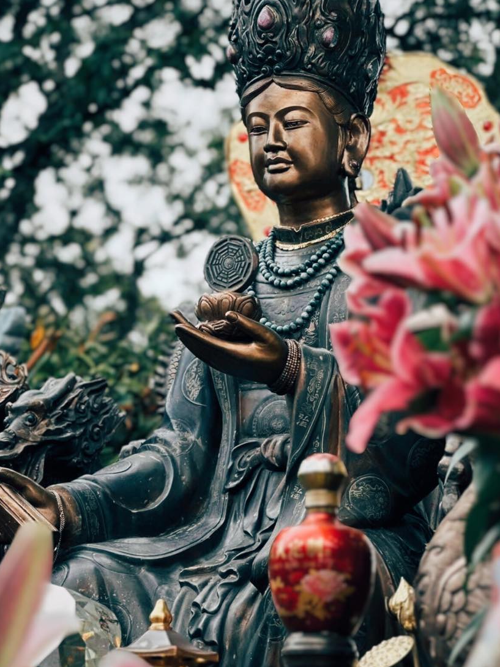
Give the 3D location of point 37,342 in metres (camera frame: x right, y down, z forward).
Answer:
(-0.99, 0.04, 7.43)

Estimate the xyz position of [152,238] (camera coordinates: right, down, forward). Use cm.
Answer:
(-65, -64, 1072)

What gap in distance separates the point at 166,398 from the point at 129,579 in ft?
2.57

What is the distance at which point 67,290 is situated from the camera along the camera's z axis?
34.7 ft

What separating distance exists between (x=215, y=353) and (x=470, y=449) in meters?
1.32

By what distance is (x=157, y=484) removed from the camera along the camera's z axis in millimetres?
4353

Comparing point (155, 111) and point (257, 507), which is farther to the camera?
point (155, 111)

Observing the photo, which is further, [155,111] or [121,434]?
[155,111]

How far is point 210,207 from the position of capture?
416 inches

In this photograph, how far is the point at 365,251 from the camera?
2.12 meters

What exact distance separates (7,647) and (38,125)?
843cm

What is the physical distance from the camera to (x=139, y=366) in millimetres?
7891

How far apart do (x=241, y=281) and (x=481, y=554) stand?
2200mm

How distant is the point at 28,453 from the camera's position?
4357 millimetres

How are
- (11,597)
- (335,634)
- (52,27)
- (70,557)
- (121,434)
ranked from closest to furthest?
1. (11,597)
2. (335,634)
3. (70,557)
4. (121,434)
5. (52,27)

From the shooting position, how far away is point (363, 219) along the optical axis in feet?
6.99

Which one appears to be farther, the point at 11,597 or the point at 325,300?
the point at 325,300

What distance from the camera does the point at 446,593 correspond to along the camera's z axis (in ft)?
8.65

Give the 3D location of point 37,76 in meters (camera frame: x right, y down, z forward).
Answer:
(-1.34, -1.62, 10.00)

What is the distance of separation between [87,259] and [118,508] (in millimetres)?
6507

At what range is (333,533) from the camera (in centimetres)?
252

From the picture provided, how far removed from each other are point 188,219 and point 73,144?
0.91 m

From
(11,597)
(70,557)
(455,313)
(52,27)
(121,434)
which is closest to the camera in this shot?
(11,597)
